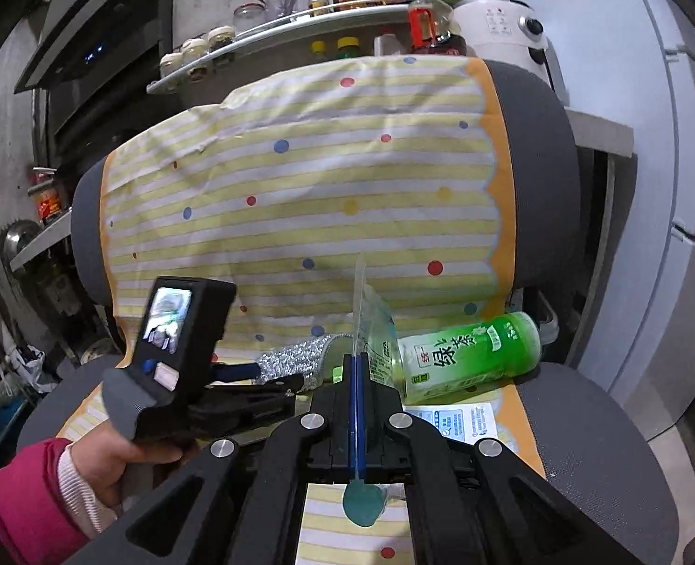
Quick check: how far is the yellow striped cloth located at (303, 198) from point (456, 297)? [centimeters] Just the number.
18.4
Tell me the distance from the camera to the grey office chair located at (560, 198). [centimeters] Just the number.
23.4
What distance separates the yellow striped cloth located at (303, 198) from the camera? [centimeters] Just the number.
26.3
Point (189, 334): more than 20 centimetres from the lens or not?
Nope.
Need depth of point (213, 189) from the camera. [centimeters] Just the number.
27.6
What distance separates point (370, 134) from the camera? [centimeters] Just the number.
24.9
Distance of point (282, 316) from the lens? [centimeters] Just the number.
31.3
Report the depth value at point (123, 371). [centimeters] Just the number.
15.3
